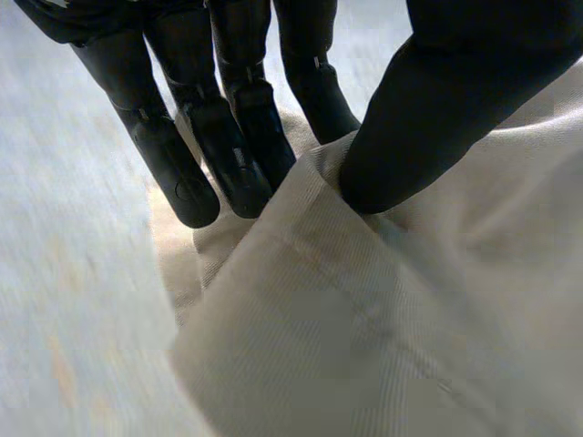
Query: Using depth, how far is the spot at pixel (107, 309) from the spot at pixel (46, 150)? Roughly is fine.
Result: 14 inches
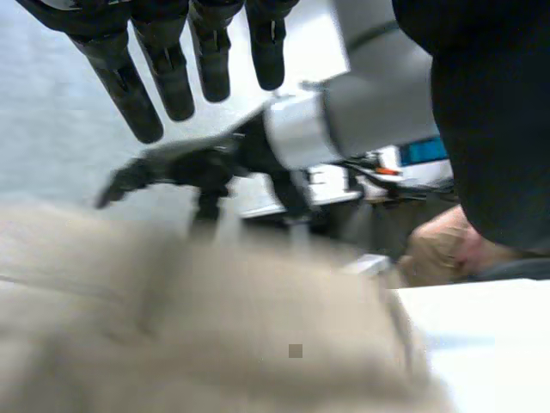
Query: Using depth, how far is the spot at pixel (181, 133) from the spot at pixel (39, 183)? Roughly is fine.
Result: 26 inches
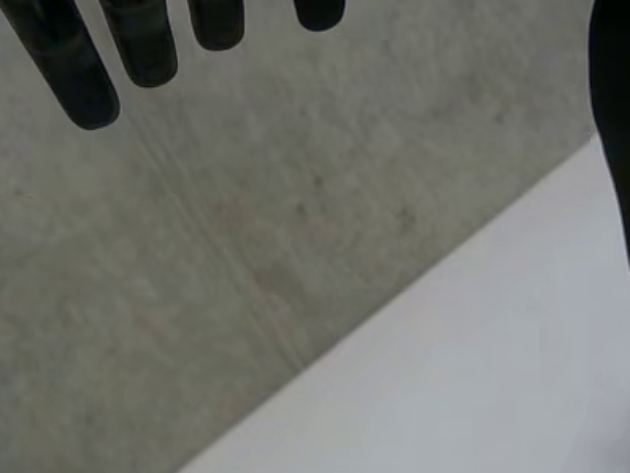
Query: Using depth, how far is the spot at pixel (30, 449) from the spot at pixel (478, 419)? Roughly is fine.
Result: 17 inches
